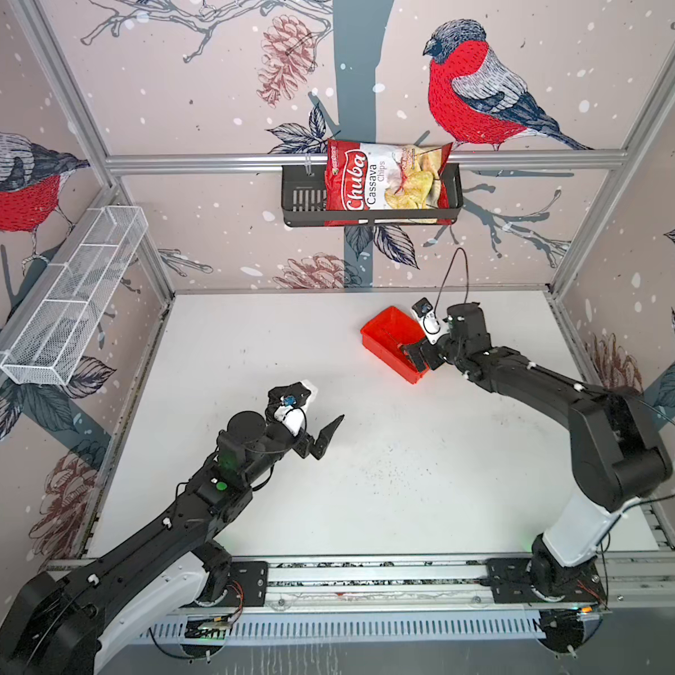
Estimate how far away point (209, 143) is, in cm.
92.9
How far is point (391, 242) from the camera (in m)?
1.163
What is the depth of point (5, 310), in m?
0.699
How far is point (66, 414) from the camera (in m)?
0.839
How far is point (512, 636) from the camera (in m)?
0.701
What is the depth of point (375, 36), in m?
0.792
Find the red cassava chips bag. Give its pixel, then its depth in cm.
(361, 175), 89.0 cm
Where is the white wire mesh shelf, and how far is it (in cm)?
(48, 351), 70.6 cm
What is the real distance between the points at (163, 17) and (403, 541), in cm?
110.8
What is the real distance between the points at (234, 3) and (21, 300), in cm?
66.1
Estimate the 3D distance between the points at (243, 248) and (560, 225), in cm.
87.4
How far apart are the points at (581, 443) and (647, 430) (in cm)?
8.1
